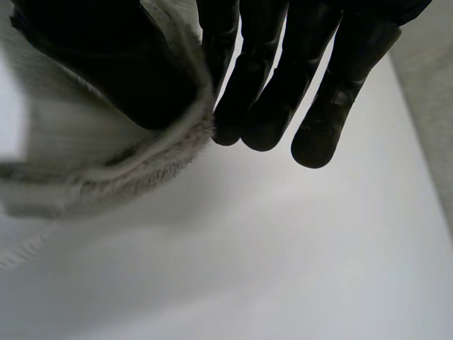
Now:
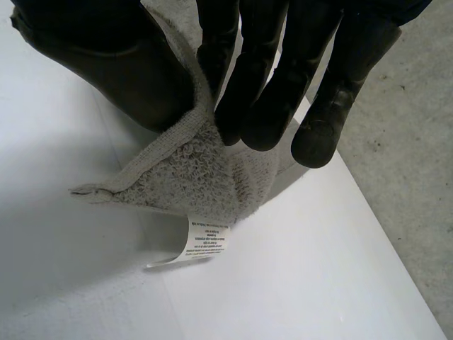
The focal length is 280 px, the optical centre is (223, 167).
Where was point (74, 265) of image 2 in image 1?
[184, 188]
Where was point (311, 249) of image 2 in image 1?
[352, 223]
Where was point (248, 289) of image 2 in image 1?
[287, 233]
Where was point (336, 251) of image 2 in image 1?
[378, 231]
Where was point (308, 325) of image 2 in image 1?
[329, 273]
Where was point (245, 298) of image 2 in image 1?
[283, 238]
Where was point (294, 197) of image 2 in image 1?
[348, 178]
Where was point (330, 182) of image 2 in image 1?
[395, 171]
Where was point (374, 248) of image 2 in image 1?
[427, 242]
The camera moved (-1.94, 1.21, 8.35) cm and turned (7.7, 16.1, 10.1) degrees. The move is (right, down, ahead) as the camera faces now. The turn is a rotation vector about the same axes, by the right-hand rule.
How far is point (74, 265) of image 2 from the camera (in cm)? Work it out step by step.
Match in image 1: (184, 188)
Lens distortion: small
Without the rotation = (184, 188) rotated by (-7.7, -16.1, -10.1) degrees = (105, 245)
Shift in x = 105 - 74 = 31 px
Pixels from centre = 105 - 223 = -118 px
Depth = (focal length * move right - pixels from centre * move ahead) / shift = (280 * (-1.94) - (-118) * 8.35) / 31 = (-543.2 - (-985.3)) / 31 = 442.1 / 31 = 14.3 cm
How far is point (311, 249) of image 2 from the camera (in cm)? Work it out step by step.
Match in image 1: (352, 223)
Lens distortion: small
Without the rotation = (352, 223) rotated by (-7.7, -16.1, -10.1) degrees = (278, 241)
Shift in x = 278 - 311 = -33 px
Pixels from centre = 278 - 223 = 55 px
Depth = (focal length * move right - pixels from centre * move ahead) / shift = (280 * (-1.94) - 55 * 8.35) / (-33) = (-543.2 - 459.25) / (-33) = -1002.45 / (-33) = 30.4 cm
